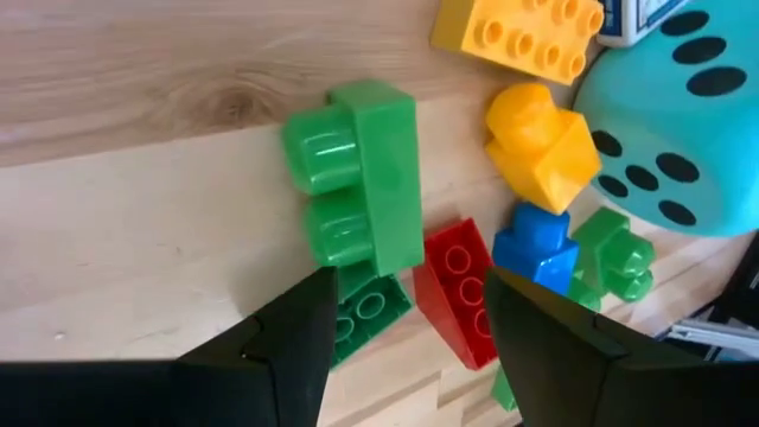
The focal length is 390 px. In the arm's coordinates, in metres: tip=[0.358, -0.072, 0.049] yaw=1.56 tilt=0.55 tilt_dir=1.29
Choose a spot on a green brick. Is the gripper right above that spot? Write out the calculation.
Green brick: at (351, 150)
Where the gripper would land: (367, 238)
Error right in the picture ~ -0.004 m
Error up in the picture ~ 0.032 m
Picture right, in the arm's axes = (cos(yaw), sin(yaw)) = (cos(1.56), sin(1.56)) = (0.011, 1.000)
Picture up, in the arm's axes = (-sin(yaw), cos(yaw)) = (-1.000, 0.011)
Move = error right * picture right + error up * picture up = -0.004 * (0.011, 1.000) + 0.032 * (-1.000, 0.011) = (-0.032, -0.004) m
Target = tip + move = (0.358, -0.072) + (-0.032, -0.004) = (0.326, -0.076) m
Length of the move = sqrt((-0.032)**2 + (-0.004)**2) = 0.032 m
Lined up (within 0.02 m)? 0.032 >= 0.02, so no
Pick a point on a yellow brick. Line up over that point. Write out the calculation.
Yellow brick: at (530, 34)
Where the gripper would land: (367, 238)
Error right in the picture ~ 0.067 m
Error up in the picture ~ 0.062 m
Picture right, in the arm's axes = (cos(yaw), sin(yaw)) = (cos(1.56), sin(1.56)) = (0.011, 1.000)
Picture up, in the arm's axes = (-sin(yaw), cos(yaw)) = (-1.000, 0.011)
Move = error right * picture right + error up * picture up = 0.067 * (0.011, 1.000) + 0.062 * (-1.000, 0.011) = (-0.061, 0.068) m
Target = tip + move = (0.358, -0.072) + (-0.061, 0.068) = (0.297, -0.004) m
Length of the move = sqrt((-0.061)**2 + 0.068**2) = 0.091 m
Lined up before moving (within 0.02 m)? 0.091 >= 0.02, so no
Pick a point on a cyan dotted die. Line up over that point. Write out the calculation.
Cyan dotted die: at (668, 102)
Where the gripper would land: (367, 238)
Error right in the picture ~ 0.125 m
Error up in the picture ~ 0.037 m
Picture right, in the arm's axes = (cos(yaw), sin(yaw)) = (cos(1.56), sin(1.56)) = (0.011, 1.000)
Picture up, in the arm's axes = (-sin(yaw), cos(yaw)) = (-1.000, 0.011)
Move = error right * picture right + error up * picture up = 0.125 * (0.011, 1.000) + 0.037 * (-1.000, 0.011) = (-0.036, 0.125) m
Target = tip + move = (0.358, -0.072) + (-0.036, 0.125) = (0.322, 0.053) m
Length of the move = sqrt((-0.036)**2 + 0.125**2) = 0.130 m
Lined up before moving (within 0.02 m)? 0.130 >= 0.02, so no
